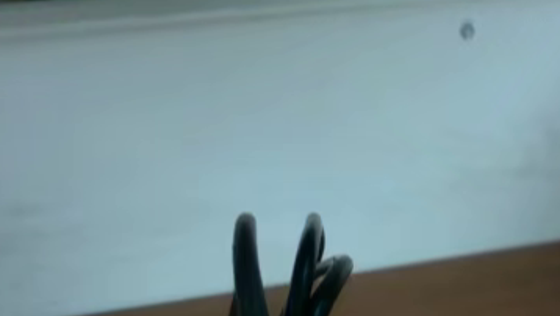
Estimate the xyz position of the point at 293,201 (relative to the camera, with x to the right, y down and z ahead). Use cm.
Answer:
(1.7, 5.6, 64.5)

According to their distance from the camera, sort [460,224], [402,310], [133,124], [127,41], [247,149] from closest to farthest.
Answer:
1. [127,41]
2. [133,124]
3. [247,149]
4. [402,310]
5. [460,224]

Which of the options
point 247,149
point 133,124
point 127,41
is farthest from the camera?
point 247,149

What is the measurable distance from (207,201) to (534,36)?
1.428ft

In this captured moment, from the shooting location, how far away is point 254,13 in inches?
21.27

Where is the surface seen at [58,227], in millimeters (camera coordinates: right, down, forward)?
(-264, 83, 601)

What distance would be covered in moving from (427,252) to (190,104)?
401 mm

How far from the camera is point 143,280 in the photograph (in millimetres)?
656

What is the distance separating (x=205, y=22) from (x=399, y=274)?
0.429m

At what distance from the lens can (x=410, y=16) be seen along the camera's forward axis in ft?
1.876

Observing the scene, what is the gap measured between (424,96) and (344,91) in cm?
10.1

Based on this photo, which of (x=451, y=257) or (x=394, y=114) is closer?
(x=394, y=114)

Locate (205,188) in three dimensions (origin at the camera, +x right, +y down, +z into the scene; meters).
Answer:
(-0.089, 0.038, 0.614)

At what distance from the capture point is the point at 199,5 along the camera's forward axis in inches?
21.17

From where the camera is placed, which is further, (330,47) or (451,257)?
(451,257)

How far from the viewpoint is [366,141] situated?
627 millimetres

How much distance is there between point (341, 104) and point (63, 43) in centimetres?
30.3

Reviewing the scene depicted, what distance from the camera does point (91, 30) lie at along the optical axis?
0.516 metres

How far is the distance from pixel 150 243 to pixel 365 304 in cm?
29.0

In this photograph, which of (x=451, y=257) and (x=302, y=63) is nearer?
(x=302, y=63)

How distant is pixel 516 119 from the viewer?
25.77 inches

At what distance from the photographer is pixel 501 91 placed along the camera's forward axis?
0.632 meters

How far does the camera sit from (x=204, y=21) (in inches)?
20.98
